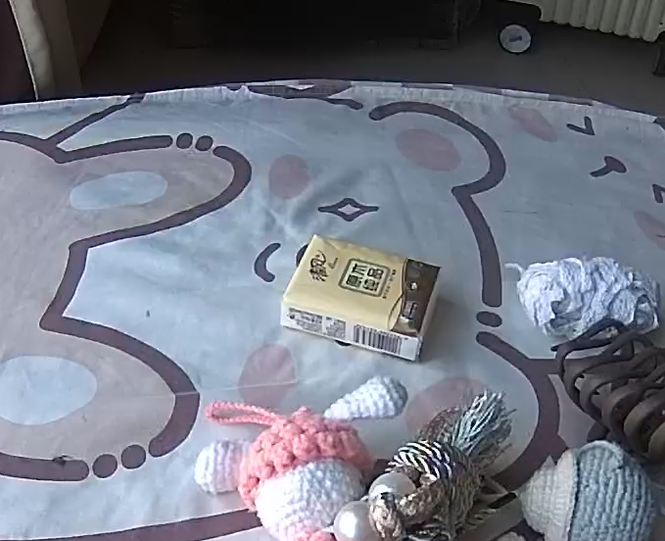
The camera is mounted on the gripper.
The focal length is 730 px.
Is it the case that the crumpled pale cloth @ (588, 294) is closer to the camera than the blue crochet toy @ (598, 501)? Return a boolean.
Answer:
false
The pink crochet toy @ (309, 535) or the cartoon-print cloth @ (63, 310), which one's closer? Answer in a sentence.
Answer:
The pink crochet toy sits closer.
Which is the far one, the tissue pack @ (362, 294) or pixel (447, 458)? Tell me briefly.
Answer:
The tissue pack @ (362, 294).
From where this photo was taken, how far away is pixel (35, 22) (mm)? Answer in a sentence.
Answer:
The depth is 529 mm.
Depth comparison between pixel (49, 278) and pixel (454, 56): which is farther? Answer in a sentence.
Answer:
It's pixel (454, 56).
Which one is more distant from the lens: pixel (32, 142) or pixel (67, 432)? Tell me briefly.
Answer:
Pixel (32, 142), I'd say.
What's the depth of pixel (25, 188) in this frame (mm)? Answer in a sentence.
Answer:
I'd estimate 479 mm.
